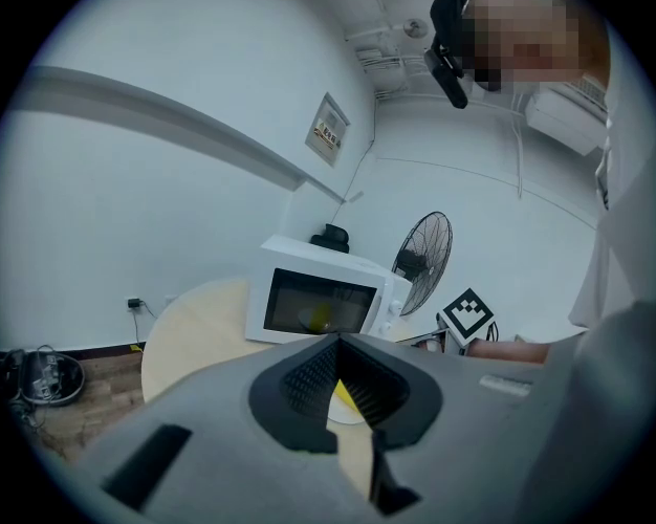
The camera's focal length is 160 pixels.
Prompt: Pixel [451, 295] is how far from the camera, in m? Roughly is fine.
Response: Roughly 1.27 m.

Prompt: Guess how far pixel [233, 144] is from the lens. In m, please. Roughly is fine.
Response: Looks like 0.78 m.

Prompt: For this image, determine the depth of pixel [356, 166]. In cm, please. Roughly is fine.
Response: It's roughly 168 cm from the lens.

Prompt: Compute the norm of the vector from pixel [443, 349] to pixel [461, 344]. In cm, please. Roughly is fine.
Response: Best guess: 3 cm.

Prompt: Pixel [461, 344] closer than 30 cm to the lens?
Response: Yes

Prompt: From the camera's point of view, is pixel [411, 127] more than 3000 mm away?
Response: No

